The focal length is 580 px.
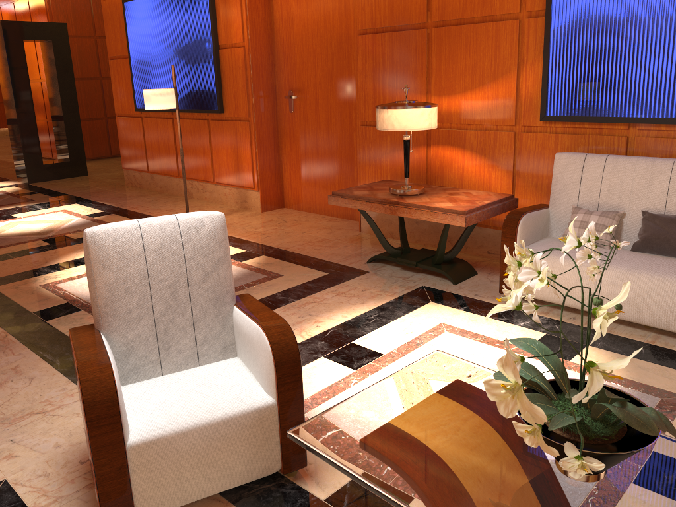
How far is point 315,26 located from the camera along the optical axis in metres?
6.06

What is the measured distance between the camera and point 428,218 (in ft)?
13.2

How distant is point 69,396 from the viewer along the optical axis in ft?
9.47

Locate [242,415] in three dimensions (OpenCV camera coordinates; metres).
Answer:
(-0.34, 0.65, 2.06)

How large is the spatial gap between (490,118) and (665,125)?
4.02ft

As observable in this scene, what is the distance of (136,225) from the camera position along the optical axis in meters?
2.25

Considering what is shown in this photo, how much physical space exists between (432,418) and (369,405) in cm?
20

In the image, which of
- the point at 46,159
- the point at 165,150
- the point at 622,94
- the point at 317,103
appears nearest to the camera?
the point at 622,94

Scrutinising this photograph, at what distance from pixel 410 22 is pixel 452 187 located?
1399 millimetres

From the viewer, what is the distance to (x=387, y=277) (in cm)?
444

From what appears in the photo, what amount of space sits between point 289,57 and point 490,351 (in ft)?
14.2

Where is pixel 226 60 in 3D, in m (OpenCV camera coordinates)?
(-1.26, -1.91, 6.59)

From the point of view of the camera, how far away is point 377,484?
1.46 metres

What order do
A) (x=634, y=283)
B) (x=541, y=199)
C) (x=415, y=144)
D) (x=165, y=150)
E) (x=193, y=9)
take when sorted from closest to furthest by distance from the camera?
(x=634, y=283)
(x=541, y=199)
(x=415, y=144)
(x=193, y=9)
(x=165, y=150)

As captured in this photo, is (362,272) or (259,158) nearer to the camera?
(362,272)

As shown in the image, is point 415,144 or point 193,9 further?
point 193,9

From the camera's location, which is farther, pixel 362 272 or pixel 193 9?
pixel 193 9

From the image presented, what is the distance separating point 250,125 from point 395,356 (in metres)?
4.07

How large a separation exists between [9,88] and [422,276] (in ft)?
25.8

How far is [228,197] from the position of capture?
7191 mm

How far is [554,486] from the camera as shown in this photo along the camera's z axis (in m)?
1.43

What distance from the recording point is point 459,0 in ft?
14.7

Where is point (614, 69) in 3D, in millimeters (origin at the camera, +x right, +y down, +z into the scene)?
(1788, -1036, 3777)
